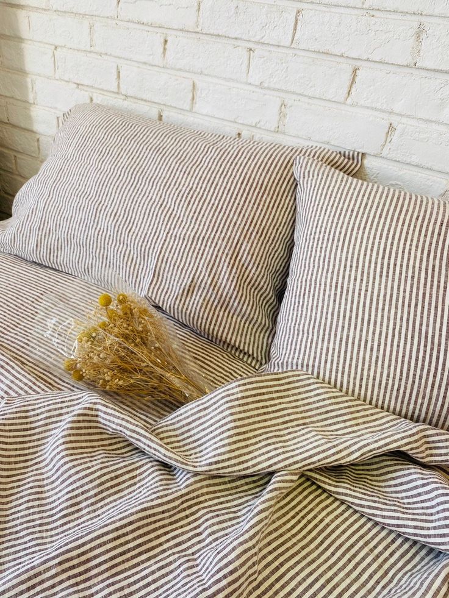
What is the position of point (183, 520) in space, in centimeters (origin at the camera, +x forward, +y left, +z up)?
(54, 5, -27)

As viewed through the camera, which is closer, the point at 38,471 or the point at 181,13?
the point at 38,471

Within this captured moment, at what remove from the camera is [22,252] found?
1049mm

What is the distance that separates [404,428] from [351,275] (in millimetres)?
243

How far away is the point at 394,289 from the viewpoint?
0.69m

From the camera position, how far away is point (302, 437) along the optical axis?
1.99ft

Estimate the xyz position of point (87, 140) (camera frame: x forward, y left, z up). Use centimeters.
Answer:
(102, 31, 36)

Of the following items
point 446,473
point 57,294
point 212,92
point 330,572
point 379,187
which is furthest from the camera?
point 212,92

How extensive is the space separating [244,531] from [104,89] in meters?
1.23

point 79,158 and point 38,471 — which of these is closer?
point 38,471

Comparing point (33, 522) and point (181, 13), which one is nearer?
point (33, 522)

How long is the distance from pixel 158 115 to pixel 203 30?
0.26 metres

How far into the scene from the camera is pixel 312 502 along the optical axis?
60 centimetres

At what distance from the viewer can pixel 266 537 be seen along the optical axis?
54 cm

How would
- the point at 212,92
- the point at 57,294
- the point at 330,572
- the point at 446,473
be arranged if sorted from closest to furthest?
the point at 330,572 → the point at 446,473 → the point at 57,294 → the point at 212,92

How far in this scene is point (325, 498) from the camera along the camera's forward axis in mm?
603

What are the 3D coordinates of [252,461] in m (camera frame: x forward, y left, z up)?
(0.58, -0.04, -0.21)

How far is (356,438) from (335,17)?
790mm

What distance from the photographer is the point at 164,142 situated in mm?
954

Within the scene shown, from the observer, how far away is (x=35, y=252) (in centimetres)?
103

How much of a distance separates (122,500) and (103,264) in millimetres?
524

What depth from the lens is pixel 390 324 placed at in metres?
0.69

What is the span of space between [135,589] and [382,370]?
17.4 inches
